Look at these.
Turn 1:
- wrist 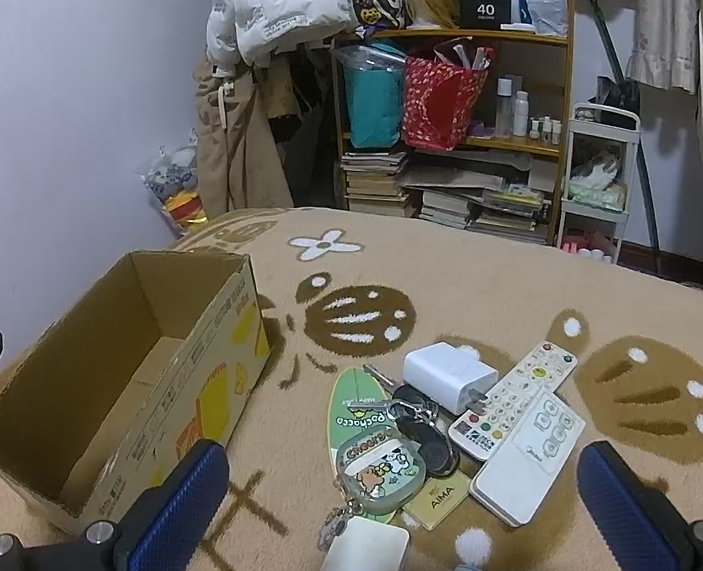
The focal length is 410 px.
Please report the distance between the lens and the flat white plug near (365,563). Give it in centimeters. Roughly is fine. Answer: 20
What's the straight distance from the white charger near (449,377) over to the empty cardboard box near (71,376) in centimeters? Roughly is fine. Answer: 32
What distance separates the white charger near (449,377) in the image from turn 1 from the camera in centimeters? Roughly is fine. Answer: 30
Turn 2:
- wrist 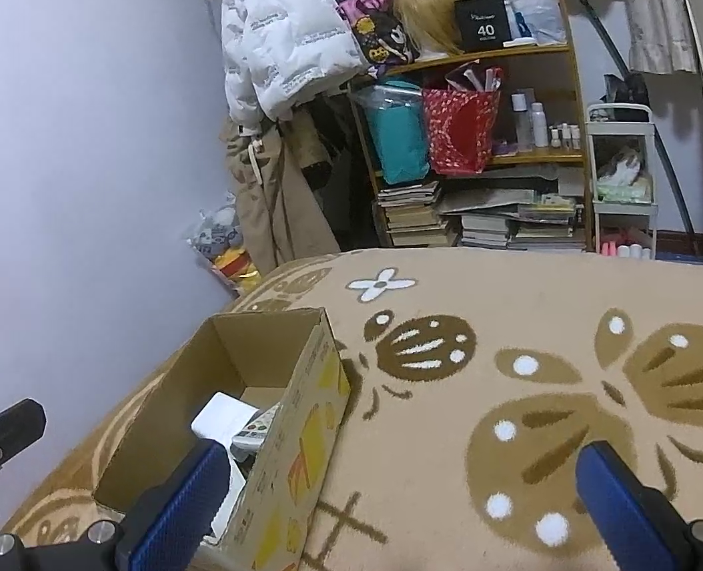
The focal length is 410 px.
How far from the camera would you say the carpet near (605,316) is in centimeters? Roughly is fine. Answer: 41
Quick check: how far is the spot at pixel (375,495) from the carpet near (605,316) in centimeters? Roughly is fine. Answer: 32
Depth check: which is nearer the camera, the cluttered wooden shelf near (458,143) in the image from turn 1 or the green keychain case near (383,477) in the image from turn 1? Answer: green keychain case
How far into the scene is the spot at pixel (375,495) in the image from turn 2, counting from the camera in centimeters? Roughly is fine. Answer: 31
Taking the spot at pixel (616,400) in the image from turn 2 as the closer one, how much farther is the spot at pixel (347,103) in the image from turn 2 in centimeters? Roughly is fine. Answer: 103
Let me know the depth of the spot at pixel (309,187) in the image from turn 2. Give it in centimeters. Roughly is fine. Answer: 133
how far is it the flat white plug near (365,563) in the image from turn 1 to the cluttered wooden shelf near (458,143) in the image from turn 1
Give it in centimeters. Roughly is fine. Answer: 105
